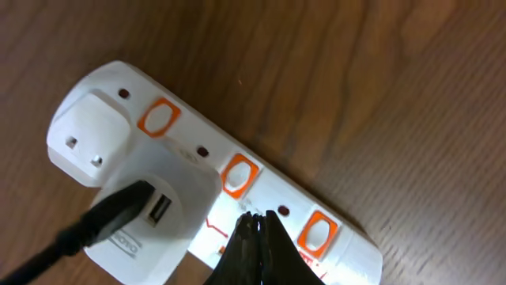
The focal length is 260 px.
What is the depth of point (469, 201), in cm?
15.3
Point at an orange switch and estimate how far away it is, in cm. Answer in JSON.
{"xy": [319, 233], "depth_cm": 14.0}
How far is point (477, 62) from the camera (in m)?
0.145
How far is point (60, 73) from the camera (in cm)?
17.1
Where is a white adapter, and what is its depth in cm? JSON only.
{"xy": [156, 143], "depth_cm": 11.6}
